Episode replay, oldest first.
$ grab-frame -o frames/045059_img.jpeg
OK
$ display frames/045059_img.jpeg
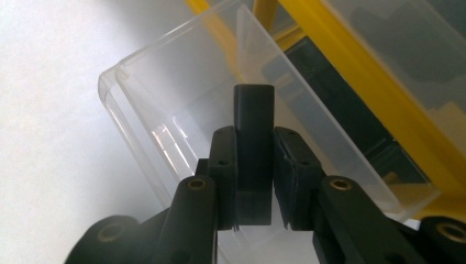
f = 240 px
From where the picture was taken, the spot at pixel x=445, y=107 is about 78 mm away.
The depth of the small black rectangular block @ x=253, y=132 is 95 mm.
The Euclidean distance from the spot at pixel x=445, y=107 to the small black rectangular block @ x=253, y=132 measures 65 mm.
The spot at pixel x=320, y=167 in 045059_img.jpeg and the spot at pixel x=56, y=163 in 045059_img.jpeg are 213 mm apart.
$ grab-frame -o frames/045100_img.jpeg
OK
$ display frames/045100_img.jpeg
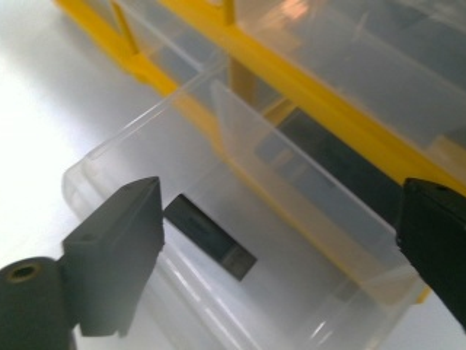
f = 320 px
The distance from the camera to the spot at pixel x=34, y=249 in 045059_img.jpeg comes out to 183 mm.
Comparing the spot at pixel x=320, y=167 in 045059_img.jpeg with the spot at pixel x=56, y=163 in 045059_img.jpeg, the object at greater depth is the spot at pixel x=56, y=163 in 045059_img.jpeg.
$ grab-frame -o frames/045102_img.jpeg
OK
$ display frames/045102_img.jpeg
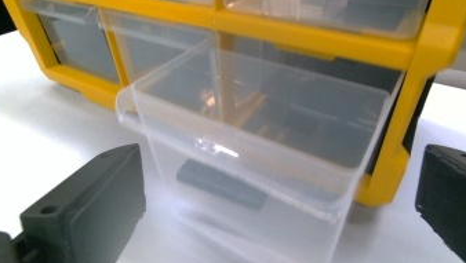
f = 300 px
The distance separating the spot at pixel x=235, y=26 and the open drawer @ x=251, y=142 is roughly 101 mm.
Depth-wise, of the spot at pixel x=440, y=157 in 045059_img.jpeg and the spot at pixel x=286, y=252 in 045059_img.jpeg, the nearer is the spot at pixel x=440, y=157 in 045059_img.jpeg.
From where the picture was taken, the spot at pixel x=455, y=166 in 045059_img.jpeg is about 77 mm away.
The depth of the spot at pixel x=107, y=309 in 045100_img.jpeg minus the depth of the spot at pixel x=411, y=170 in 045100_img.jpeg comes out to -33 mm.
